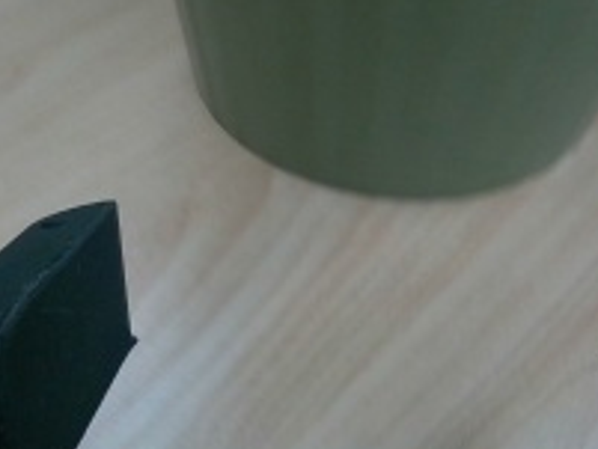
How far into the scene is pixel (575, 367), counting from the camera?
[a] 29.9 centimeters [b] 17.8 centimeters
b
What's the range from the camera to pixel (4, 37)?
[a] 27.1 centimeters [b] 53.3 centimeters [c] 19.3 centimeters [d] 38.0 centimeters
a
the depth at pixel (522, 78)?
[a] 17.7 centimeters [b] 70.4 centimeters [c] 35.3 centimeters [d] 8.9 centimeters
a
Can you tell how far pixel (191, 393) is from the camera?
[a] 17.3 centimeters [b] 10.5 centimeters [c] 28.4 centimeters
a
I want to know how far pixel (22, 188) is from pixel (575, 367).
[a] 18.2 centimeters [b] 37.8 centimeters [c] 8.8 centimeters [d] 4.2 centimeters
a
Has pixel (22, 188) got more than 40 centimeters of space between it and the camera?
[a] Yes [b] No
b
